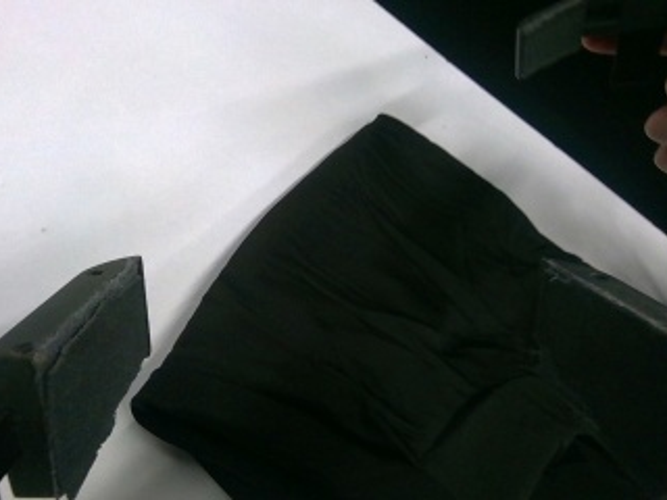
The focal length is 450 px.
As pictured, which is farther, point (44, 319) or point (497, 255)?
point (497, 255)

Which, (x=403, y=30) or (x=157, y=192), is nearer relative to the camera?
(x=157, y=192)

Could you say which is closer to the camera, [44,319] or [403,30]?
[44,319]

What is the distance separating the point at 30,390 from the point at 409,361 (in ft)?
0.449

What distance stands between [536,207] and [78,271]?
28.3 centimetres

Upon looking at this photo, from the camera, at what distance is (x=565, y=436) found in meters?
0.189

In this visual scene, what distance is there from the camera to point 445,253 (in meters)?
0.225

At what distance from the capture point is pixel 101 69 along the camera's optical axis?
193 millimetres

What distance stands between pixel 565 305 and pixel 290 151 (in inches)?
6.35

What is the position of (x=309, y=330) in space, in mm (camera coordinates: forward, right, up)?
(155, -8, -28)

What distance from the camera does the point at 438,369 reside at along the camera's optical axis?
0.580 feet

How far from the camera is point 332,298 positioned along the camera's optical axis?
0.170 meters

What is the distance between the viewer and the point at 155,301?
14.0 cm

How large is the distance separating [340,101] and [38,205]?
187mm

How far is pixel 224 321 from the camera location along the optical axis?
0.459ft

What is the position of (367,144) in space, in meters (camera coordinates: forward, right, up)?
(0.246, 0.018, 0.057)

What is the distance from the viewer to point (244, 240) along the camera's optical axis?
16.4 cm

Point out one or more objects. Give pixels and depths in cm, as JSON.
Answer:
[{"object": "cloth", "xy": [399, 313], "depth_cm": 18.4}]
